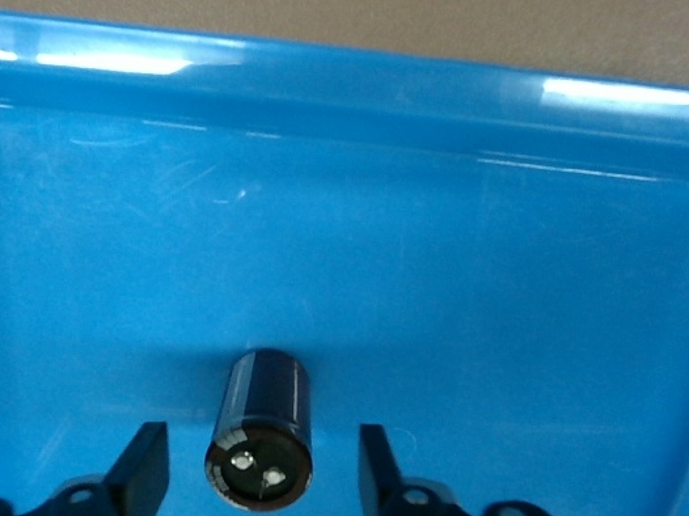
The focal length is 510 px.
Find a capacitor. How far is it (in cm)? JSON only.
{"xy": [258, 461], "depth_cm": 13.8}
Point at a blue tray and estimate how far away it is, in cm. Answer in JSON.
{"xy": [113, 208], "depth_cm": 16.5}
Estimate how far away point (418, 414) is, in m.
0.188
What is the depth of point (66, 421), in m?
0.190
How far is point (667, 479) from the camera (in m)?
0.196
